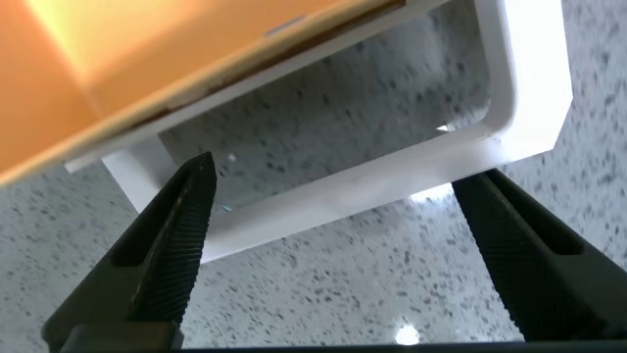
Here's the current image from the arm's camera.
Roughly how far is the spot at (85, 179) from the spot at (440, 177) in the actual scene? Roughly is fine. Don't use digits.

sixteen centimetres

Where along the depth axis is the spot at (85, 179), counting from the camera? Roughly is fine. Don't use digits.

sixteen centimetres

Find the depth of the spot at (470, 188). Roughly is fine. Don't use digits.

ten centimetres

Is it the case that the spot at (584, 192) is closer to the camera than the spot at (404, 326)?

yes

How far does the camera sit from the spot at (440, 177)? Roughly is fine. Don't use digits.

eleven centimetres

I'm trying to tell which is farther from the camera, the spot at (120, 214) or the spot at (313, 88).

the spot at (120, 214)

